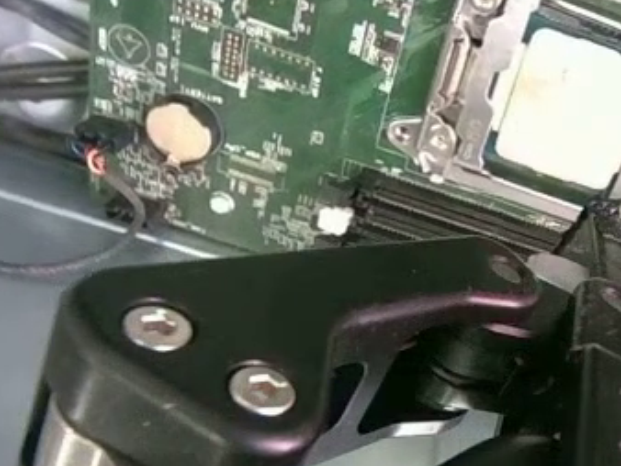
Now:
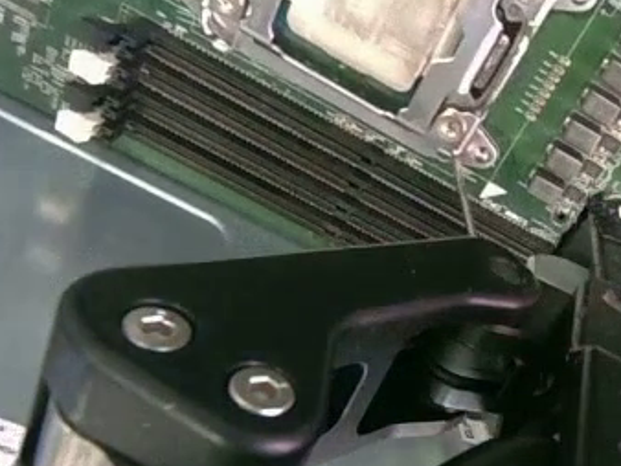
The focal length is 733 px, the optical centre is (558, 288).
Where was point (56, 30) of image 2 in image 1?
[290, 191]
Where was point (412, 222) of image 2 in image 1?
hidden
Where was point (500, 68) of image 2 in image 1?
out of view
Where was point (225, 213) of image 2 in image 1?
hidden
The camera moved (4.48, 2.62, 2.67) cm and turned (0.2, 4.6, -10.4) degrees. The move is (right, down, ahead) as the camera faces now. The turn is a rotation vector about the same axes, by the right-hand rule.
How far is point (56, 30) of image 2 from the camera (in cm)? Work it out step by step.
Match in image 1: (290, 191)
Lens distortion: too large to triangulate
Estimated depth ≈ 21.1 cm
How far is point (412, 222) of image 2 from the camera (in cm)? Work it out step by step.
Match in image 1: hidden, so can't triangulate
Estimated depth ≈ 23.8 cm
